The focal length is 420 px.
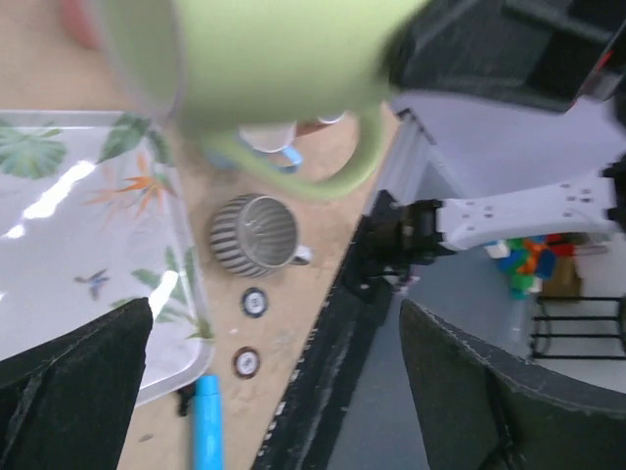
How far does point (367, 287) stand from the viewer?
2.209 ft

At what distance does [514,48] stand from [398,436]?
67.8 centimetres

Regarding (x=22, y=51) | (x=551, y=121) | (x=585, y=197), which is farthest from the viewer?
(x=551, y=121)

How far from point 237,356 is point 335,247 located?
0.767 ft

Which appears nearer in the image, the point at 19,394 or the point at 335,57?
the point at 19,394

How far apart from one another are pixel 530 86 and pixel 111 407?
152mm

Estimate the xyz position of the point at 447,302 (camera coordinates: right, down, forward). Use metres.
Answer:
(0.258, 0.129, 0.818)

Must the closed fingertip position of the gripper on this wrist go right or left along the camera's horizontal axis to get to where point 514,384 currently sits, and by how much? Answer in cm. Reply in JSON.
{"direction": "right", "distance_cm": 5.0}

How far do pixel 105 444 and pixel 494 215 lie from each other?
0.543 m

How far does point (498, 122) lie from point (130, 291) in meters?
0.693

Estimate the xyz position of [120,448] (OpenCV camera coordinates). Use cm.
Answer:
(-5.6, 6.2, 11.8)

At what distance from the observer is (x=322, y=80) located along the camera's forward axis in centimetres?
10.1

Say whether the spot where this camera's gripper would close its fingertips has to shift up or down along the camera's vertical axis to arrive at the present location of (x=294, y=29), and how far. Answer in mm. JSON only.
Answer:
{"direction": "up", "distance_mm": 69}

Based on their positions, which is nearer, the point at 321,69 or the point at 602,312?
the point at 321,69

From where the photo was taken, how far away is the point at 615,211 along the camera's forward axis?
455 millimetres

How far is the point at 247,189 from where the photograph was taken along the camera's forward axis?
0.565m

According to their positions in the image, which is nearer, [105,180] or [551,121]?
[105,180]

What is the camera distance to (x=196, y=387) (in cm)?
46.0

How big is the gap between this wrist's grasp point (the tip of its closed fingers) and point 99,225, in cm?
35.3

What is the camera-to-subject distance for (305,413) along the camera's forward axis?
564 mm

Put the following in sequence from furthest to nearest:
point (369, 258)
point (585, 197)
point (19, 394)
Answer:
point (369, 258) > point (585, 197) > point (19, 394)

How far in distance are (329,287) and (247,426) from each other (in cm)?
22.5

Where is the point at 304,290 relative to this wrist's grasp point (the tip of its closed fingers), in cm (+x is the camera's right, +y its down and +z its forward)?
(0.1, 5.4, 45.6)

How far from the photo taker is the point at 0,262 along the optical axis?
14.42 inches

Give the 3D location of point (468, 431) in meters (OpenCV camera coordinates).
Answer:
(0.033, 0.042, 0.091)

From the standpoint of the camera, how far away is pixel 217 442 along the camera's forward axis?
451 mm

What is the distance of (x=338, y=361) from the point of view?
2.018 feet
